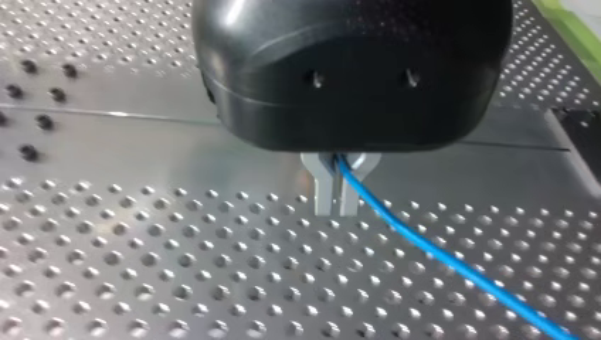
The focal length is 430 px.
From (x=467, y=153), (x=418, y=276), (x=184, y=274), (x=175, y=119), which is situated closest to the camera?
(x=184, y=274)

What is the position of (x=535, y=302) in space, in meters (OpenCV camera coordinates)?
(0.141, 0.073, 0.265)

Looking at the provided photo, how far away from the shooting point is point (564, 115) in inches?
15.57

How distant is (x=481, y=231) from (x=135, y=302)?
0.734 feet

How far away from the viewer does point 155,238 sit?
0.843ft

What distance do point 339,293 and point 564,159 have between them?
242 millimetres

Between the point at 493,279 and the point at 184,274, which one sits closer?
the point at 184,274

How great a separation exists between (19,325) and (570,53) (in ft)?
1.843

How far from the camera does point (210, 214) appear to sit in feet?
0.898

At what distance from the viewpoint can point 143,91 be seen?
1.115 feet

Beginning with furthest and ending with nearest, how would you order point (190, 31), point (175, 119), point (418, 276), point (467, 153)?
point (190, 31), point (467, 153), point (175, 119), point (418, 276)

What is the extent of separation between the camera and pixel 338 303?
0.246 metres

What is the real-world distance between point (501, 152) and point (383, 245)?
0.495 feet

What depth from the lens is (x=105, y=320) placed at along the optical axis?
8.73 inches

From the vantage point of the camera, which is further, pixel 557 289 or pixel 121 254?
pixel 557 289

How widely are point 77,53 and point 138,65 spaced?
0.170 feet

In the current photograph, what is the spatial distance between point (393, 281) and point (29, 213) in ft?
0.724

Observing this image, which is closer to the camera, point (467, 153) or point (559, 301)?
point (559, 301)

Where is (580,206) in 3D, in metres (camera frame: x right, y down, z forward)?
(0.209, 0.017, 0.328)

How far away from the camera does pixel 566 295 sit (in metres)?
0.273

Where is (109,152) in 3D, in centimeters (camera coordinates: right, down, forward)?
(-13.3, -2.1, 29.5)

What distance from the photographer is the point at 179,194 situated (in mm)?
283

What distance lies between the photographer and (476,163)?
343mm
